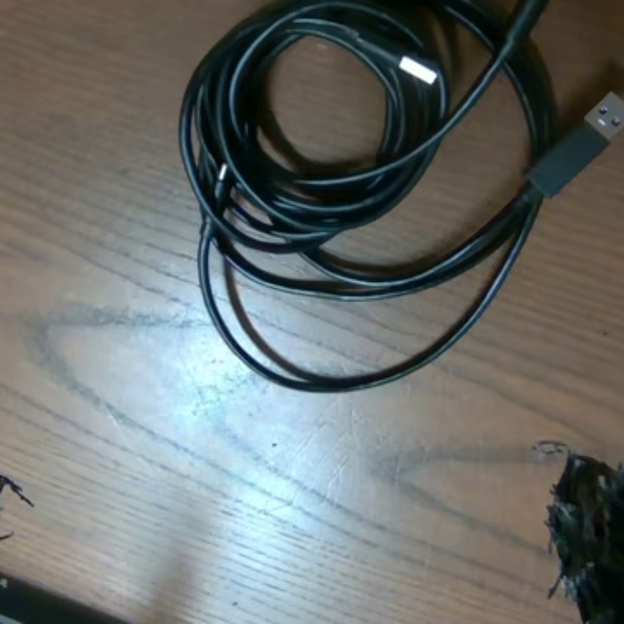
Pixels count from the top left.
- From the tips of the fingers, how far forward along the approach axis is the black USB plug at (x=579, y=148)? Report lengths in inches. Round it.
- It's 5 inches.
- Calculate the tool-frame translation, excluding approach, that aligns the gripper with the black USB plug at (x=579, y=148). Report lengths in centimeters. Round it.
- The gripper should go 12 centimeters to the right and 4 centimeters up.
